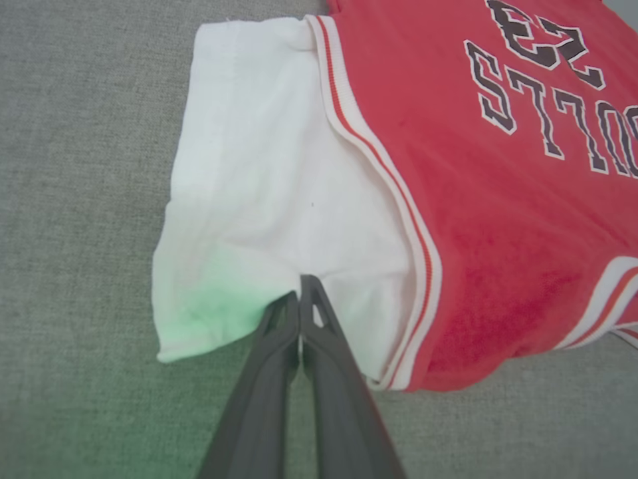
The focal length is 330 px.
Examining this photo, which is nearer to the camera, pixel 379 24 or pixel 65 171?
pixel 65 171

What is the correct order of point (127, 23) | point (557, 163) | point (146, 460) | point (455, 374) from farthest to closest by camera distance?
point (557, 163), point (127, 23), point (455, 374), point (146, 460)

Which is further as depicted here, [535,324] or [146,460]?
[535,324]

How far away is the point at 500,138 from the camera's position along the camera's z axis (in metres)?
0.16

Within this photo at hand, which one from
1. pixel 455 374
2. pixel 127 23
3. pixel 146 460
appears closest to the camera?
pixel 146 460

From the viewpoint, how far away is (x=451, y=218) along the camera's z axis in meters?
0.14

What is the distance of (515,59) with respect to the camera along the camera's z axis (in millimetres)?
185

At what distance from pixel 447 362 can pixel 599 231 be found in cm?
10.4

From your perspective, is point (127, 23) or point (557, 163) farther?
point (557, 163)

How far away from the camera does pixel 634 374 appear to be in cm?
13.9

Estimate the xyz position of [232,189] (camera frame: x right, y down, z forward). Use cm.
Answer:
(-3.1, -1.8, 11.4)

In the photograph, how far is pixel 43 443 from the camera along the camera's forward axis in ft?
0.30

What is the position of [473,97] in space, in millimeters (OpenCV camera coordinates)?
(78, -72, 163)

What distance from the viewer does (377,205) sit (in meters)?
0.13

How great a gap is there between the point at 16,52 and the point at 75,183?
0.229 feet

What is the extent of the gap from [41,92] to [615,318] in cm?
24.0

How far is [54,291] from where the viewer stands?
10.1 cm

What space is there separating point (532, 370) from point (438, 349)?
0.05m

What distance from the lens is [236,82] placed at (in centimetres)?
13.1

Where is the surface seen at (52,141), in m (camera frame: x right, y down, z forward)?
(-0.100, -0.037, 0.113)

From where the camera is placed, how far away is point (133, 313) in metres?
0.10

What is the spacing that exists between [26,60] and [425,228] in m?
0.18

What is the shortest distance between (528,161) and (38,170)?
0.21 metres
